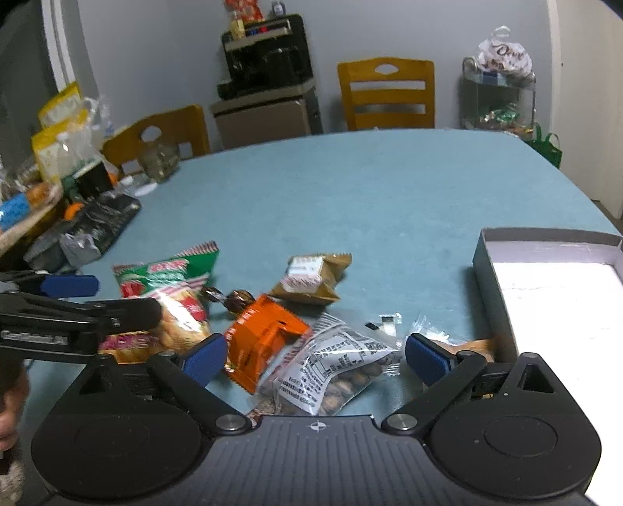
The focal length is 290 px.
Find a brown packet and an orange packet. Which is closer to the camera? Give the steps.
Brown packet: pixel (311, 278), depth ≈ 23.3 cm
Orange packet: pixel (264, 338), depth ≈ 20.8 cm
Comparison: 20.8 < 23.3
Closer: orange packet
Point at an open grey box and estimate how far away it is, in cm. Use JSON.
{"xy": [545, 272], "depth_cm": 20.8}
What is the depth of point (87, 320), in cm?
10.9
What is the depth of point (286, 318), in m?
0.228
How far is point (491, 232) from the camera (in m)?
0.214
